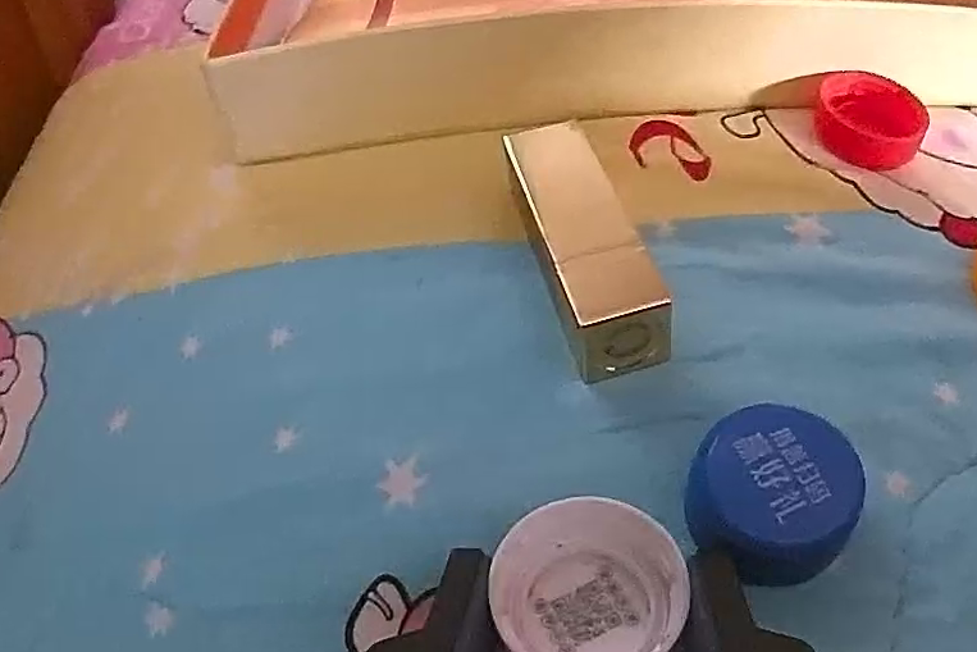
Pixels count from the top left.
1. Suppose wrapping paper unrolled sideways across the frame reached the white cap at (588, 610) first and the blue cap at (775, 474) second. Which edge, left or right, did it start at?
Left.
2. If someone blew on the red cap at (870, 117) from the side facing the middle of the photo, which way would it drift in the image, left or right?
Right.
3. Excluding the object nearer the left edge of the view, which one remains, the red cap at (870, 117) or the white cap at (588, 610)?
The red cap.
